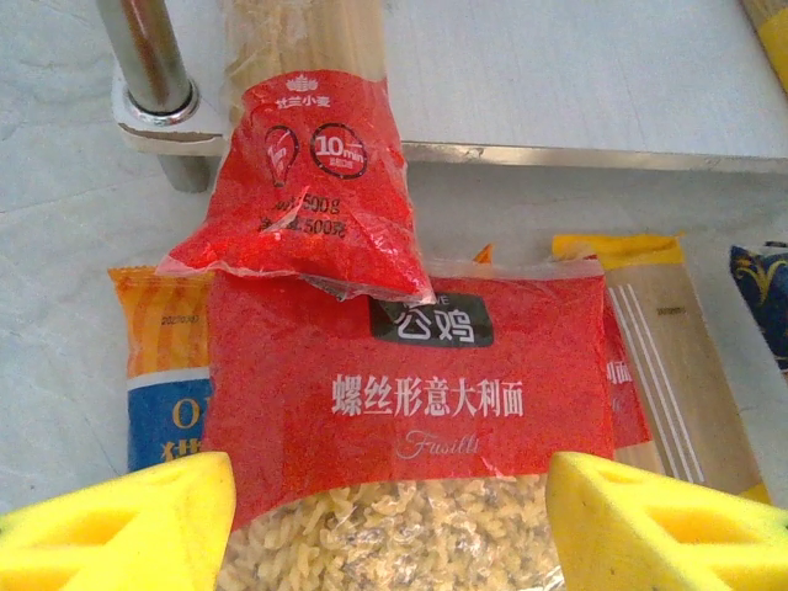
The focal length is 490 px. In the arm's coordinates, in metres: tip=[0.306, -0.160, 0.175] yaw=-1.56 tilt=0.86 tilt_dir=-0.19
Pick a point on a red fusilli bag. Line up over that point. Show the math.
Red fusilli bag: at (406, 394)
Spot straight below the gripper: (340, 485)
Gap right in the image ≈ 0.020 m
Gap up in the image ≈ 0.029 m
Image right, in the arm's axes = (cos(yaw), sin(yaw)) = (cos(-1.56), sin(-1.56)) = (0.011, -1.000)
Image up, in the arm's axes = (-sin(yaw), cos(yaw)) = (1.000, 0.011)
Move = gap right * image right + gap up * image up = 0.020 * (0.011, -1.000) + 0.029 * (1.000, 0.011) = (0.029, -0.020) m
Target = tip + move = (0.306, -0.160) + (0.029, -0.020) = (0.335, -0.180) m
Distance to move = sqrt(0.029^2 + (-0.020)^2) = 0.035 m
Already lined up (within 0.02 m)? 0.035 >= 0.02, so no
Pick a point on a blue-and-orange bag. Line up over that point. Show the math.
Blue-and-orange bag: at (160, 408)
Spot straight below the gripper: (340, 485)
Gap right in the image ≈ -0.068 m
Gap up in the image ≈ 0.030 m
Image right, in the arm's axes = (cos(yaw), sin(yaw)) = (cos(-1.56), sin(-1.56)) = (0.011, -1.000)
Image up, in the arm's axes = (-sin(yaw), cos(yaw)) = (1.000, 0.011)
Move = gap right * image right + gap up * image up = -0.068 * (0.011, -1.000) + 0.030 * (1.000, 0.011) = (0.029, 0.068) m
Target = tip + move = (0.306, -0.160) + (0.029, 0.068) = (0.335, -0.092) m
Distance to move = sqrt(0.029^2 + 0.068^2) = 0.074 m
Already lined up (within 0.02 m)? 0.074 >= 0.02, so no
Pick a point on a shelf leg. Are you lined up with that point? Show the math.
Shelf leg: at (149, 62)
Spot straight below the gripper: (340, 485)
Gap right in the image ≈ -0.080 m
Gap up in the image ≈ 0.151 m
Image right, in the arm's axes = (cos(yaw), sin(yaw)) = (cos(-1.56), sin(-1.56)) = (0.011, -1.000)
Image up, in the arm's axes = (-sin(yaw), cos(yaw)) = (1.000, 0.011)
Move = gap right * image right + gap up * image up = -0.080 * (0.011, -1.000) + 0.151 * (1.000, 0.011) = (0.150, 0.082) m
Target = tip + move = (0.306, -0.160) + (0.150, 0.082) = (0.456, -0.078) m
Distance to move = sqrt(0.150^2 + 0.082^2) = 0.171 m
Lined up (within 0.02 m)? 0.171 >= 0.02, so no
